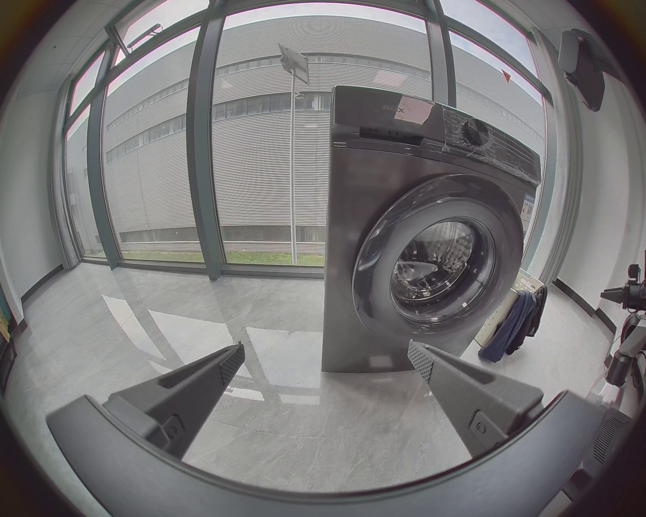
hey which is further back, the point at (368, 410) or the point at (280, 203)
point at (280, 203)
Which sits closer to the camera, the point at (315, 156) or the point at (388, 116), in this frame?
point at (388, 116)
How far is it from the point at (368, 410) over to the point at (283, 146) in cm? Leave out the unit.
131.2
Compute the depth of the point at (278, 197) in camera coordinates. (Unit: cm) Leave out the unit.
105.0
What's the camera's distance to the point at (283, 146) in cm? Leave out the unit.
91.5
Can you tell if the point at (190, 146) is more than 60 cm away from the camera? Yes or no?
Yes.
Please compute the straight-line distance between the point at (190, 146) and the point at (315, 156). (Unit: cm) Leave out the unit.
75.3
